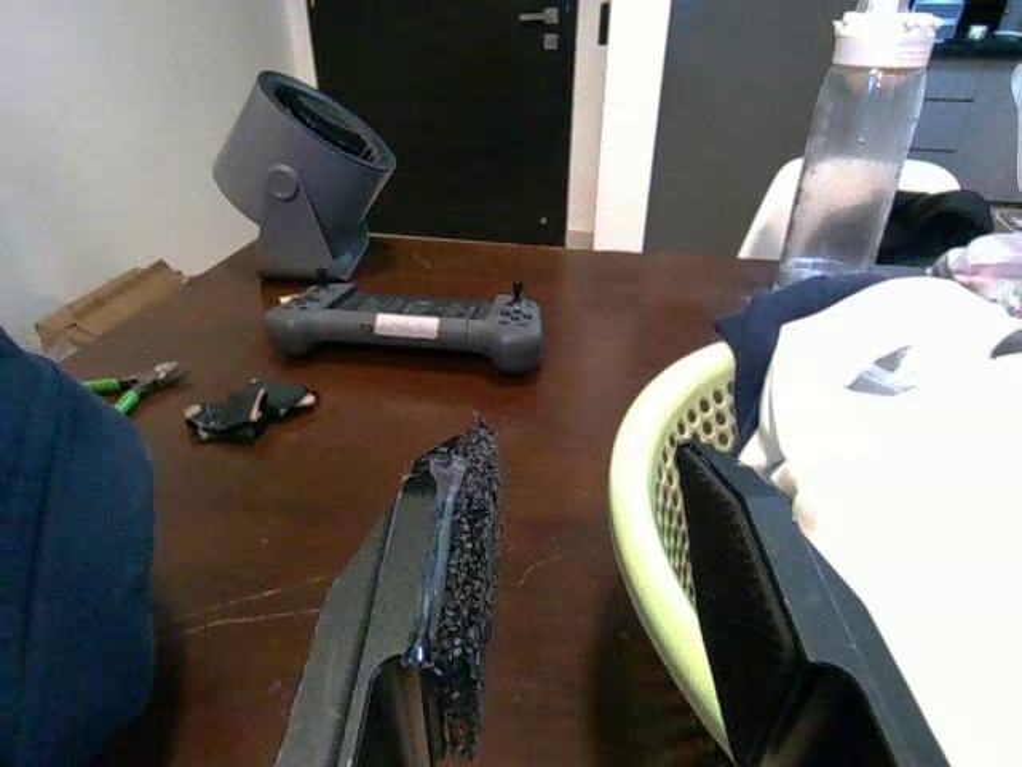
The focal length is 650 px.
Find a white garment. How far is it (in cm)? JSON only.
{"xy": [903, 486], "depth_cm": 16.9}
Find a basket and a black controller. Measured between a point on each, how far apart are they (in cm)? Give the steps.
Basket: at (687, 403), depth ≈ 28.3 cm
Black controller: at (502, 328), depth ≈ 47.6 cm
Gap in the image plane ≈ 9.6 cm
Depth gap = 47.6 − 28.3 = 19.3 cm
Distance = √(gap in the image plane² + depth gap²) = √(9.6² + 19.3²) = 21.6 cm
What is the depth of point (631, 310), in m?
0.60
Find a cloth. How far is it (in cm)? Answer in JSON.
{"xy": [75, 472], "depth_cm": 20.2}
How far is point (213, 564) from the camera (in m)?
0.32
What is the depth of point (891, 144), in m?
0.52
